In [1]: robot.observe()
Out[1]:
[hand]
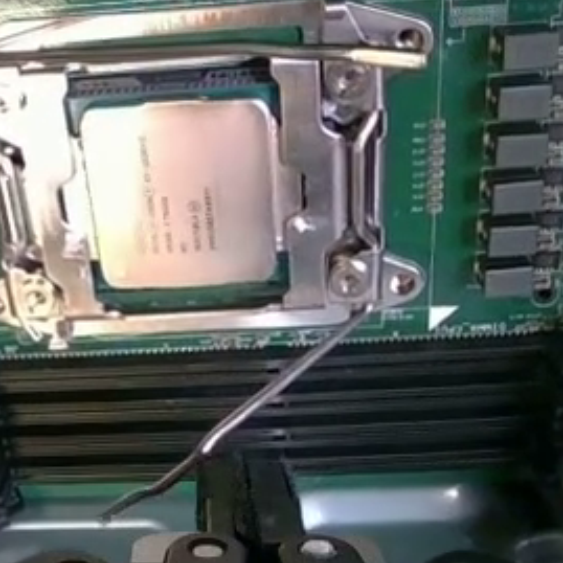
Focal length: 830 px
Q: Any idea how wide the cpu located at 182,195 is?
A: 3.9 cm
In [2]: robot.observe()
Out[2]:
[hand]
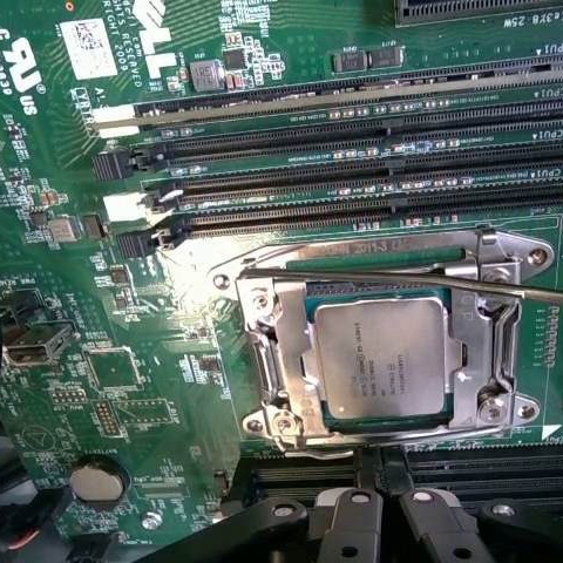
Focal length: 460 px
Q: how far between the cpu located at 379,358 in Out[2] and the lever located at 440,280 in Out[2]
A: 3.1 cm
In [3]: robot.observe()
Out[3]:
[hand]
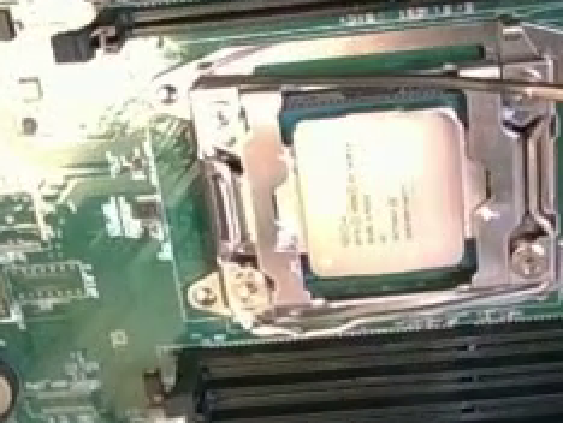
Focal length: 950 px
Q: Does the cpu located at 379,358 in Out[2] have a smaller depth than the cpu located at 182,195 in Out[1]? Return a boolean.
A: true
